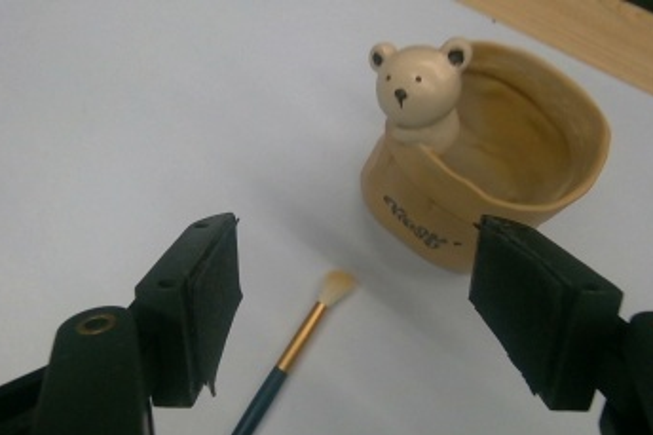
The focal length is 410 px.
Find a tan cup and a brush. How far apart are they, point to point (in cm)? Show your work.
Tan cup: at (521, 166), depth ≈ 20.1 cm
Brush: at (338, 282), depth ≈ 20.4 cm
Offset in the image plane ≈ 10.5 cm
Depth offset = 20.4 - 20.1 = 0.3 cm
Total distance = sqrt(offset in the image plane^2 + depth offset^2) = sqrt(10.5^2 + 0.3^2) = 10.5 cm
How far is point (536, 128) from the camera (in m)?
0.18
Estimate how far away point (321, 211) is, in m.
0.22
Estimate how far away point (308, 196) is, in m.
0.23
